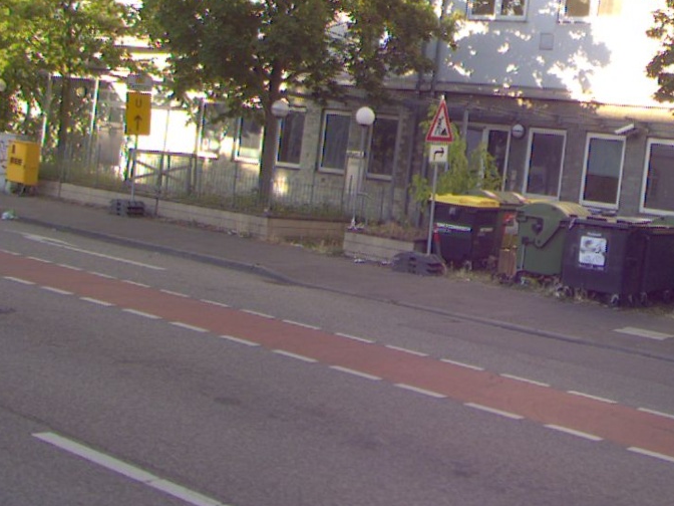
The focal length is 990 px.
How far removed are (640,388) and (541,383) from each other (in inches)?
44.6

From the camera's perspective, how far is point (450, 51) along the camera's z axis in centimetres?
2467

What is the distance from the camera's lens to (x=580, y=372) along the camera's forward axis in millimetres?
9717

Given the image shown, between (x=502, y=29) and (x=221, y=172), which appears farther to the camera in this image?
(x=221, y=172)

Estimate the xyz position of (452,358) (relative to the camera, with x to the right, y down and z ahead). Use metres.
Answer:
(1.16, 1.01, 9.80)

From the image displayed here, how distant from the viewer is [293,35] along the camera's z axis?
61.9ft

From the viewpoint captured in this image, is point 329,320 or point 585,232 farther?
point 585,232

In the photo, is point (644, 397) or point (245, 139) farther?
point (245, 139)

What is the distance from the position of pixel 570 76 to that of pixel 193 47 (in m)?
8.45

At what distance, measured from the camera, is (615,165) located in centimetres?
2187

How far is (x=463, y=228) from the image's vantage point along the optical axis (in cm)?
1773

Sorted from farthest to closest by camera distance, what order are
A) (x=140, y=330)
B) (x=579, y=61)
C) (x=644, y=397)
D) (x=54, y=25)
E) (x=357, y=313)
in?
(x=54, y=25), (x=579, y=61), (x=357, y=313), (x=140, y=330), (x=644, y=397)

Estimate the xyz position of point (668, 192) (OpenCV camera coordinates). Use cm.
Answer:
(810, -142, 2330)

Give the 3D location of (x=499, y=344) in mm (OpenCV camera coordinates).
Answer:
(1851, 1011, 11140)

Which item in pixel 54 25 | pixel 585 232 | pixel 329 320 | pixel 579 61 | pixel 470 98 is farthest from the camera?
pixel 54 25

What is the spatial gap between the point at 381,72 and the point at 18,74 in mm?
12989

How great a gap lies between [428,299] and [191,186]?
11229 mm

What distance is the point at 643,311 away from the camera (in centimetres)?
1507

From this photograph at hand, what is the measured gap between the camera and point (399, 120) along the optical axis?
25.8 m

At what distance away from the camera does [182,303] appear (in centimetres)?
1147

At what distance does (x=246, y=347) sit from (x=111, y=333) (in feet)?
3.60

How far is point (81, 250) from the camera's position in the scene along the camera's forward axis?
16.6 m

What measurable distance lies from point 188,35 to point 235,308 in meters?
10.1
